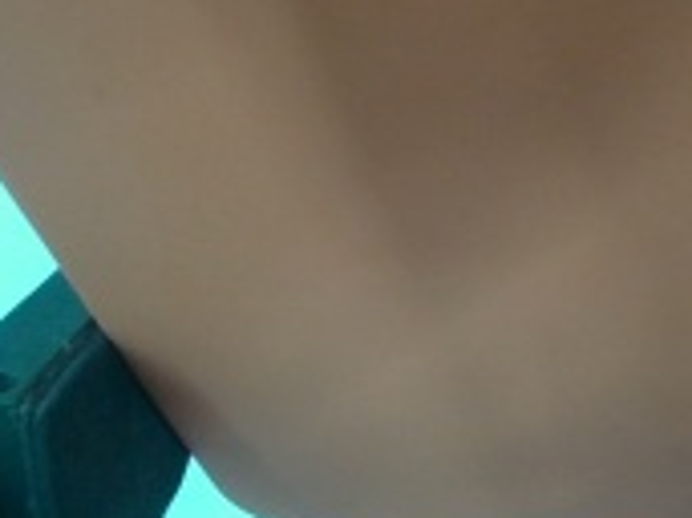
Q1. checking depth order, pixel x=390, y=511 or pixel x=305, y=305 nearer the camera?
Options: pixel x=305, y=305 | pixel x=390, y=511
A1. pixel x=305, y=305

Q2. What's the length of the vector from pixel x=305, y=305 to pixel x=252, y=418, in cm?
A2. 2.1 centimeters

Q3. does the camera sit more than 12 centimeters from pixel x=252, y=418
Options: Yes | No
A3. No

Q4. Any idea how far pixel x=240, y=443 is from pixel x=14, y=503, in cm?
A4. 2.3 centimeters

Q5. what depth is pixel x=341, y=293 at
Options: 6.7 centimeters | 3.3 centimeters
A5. 6.7 centimeters

